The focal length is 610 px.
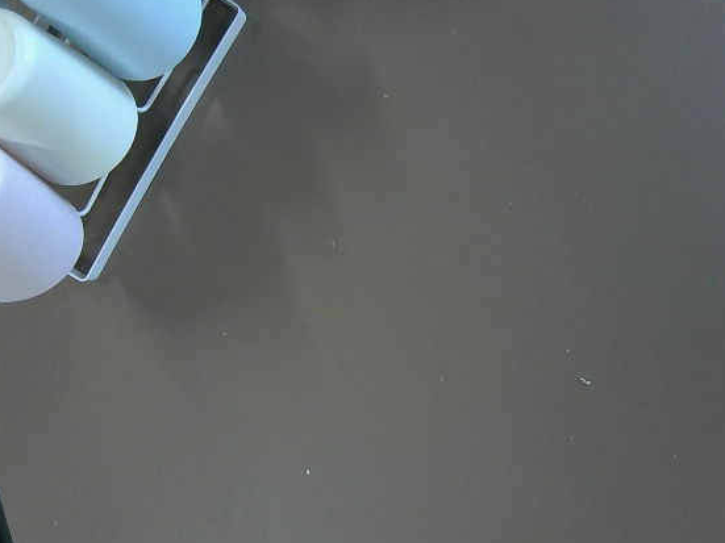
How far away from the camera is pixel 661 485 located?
0.42m

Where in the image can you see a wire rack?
(158,157)

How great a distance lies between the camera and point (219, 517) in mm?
458

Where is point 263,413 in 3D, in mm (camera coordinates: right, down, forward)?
(-72, 103, 451)

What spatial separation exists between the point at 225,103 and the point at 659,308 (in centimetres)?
33.9

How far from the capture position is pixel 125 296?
46.1 centimetres

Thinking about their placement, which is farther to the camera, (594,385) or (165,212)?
(165,212)

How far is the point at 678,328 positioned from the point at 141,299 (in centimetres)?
38.3

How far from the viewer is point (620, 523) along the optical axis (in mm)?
422

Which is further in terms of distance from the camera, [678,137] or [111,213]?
[111,213]

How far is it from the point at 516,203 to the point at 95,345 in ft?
1.07

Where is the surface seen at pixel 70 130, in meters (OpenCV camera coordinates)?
(-0.155, -0.075, 0.329)

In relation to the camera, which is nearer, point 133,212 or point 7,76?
point 7,76

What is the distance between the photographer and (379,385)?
440 mm

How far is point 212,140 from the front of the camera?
44.8cm

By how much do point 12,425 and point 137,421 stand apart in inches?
3.92

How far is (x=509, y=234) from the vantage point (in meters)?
0.42

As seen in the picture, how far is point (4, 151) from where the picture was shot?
0.33 m
